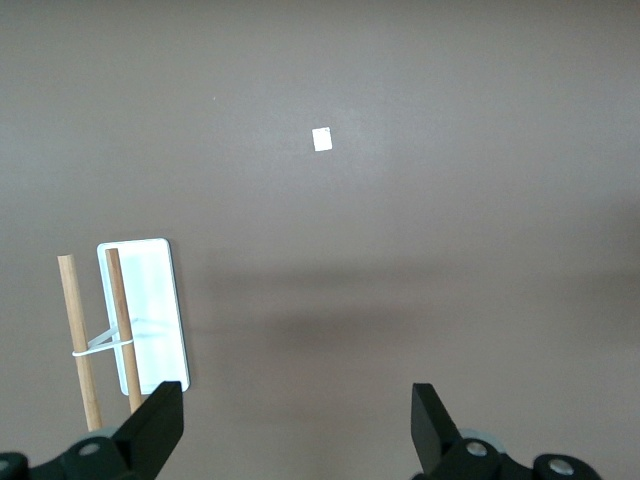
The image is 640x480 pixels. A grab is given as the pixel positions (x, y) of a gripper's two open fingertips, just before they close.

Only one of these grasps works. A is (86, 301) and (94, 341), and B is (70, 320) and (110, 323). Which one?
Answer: B

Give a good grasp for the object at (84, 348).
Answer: [[71, 345], [118, 360]]

